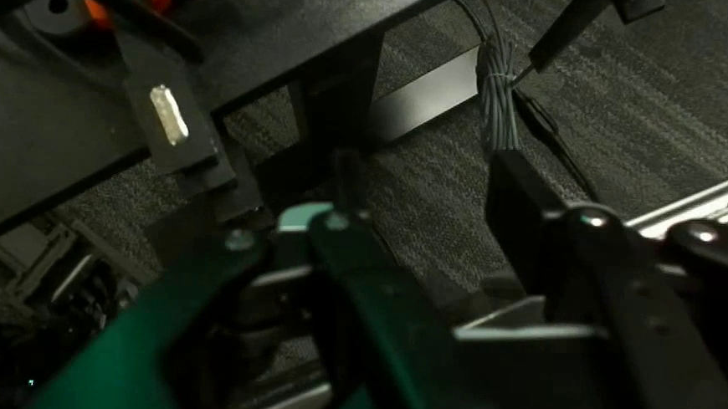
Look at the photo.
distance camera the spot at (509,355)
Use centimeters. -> About 8.9 centimeters
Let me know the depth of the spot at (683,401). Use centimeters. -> About 7.4 centimeters
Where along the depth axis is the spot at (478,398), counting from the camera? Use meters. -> About 0.073 meters
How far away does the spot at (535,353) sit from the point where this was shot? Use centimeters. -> About 9.0 centimeters
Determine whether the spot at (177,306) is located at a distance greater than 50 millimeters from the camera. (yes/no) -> Yes
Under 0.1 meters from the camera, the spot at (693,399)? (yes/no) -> Yes
